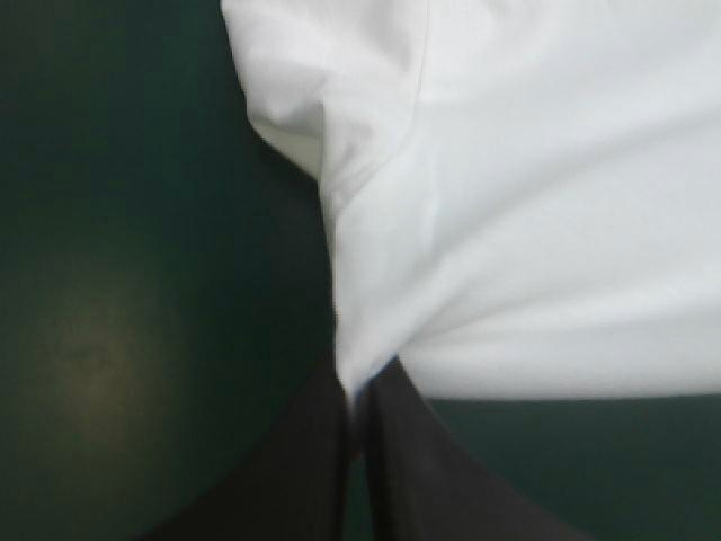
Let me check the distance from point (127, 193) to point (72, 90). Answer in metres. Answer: 0.045 metres
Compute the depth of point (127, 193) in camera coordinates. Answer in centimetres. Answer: 21.7 centimetres
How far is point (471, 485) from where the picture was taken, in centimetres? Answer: 7.0 centimetres
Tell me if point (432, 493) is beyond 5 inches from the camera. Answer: nope
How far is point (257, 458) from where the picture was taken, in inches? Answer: 3.0 inches
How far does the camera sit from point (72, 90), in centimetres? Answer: 21.9 centimetres
